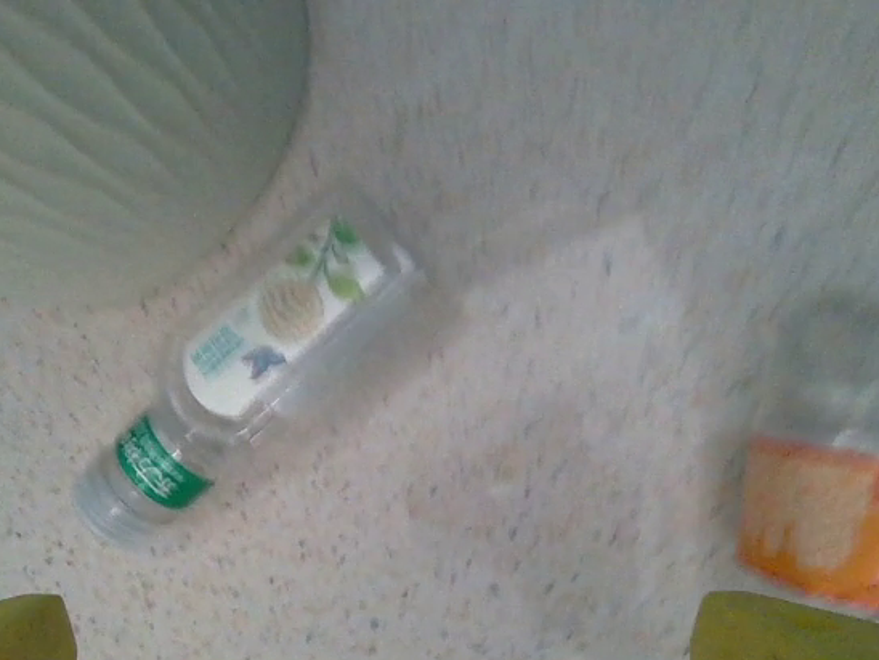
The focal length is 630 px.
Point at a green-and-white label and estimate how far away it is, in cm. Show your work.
Position in the image: (149, 466)
Edges: (123, 433), (191, 501)
Size in pixels = √((191 − 123)² + (501 − 433)²) = 96 px
Actual size ≈ 3.6 cm
Depth = focal length × actual size / size in pixels = 630 × 3.6 / 96 = 23.6 cm
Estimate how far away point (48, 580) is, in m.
0.294
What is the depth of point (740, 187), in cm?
22.6
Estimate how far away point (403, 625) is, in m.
0.249
